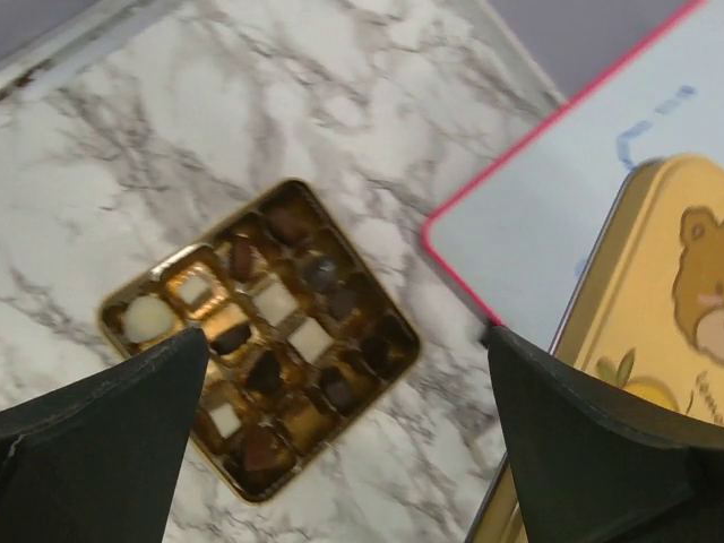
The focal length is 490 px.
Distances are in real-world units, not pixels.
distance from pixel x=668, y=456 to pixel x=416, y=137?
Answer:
449 millimeters
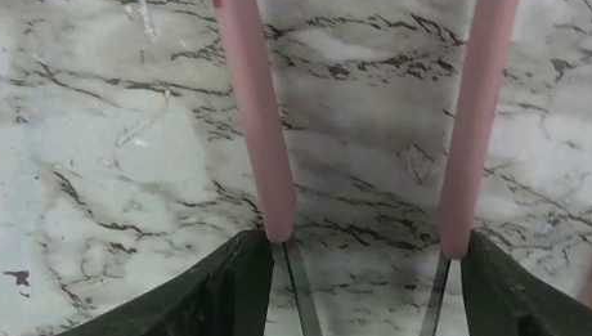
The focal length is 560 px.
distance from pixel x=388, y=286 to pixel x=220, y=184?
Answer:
56 millimeters
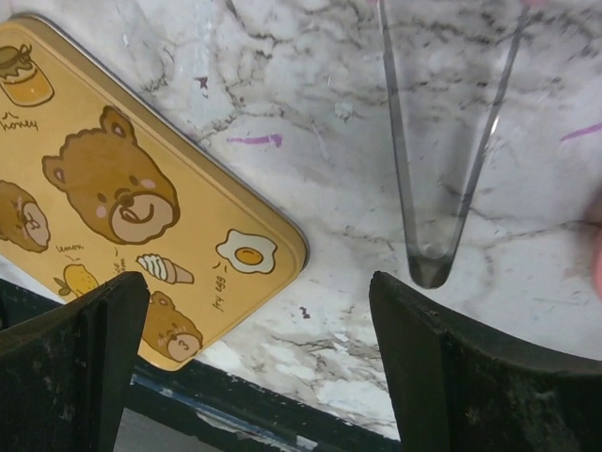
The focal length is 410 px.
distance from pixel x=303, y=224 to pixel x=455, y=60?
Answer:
96 millimeters
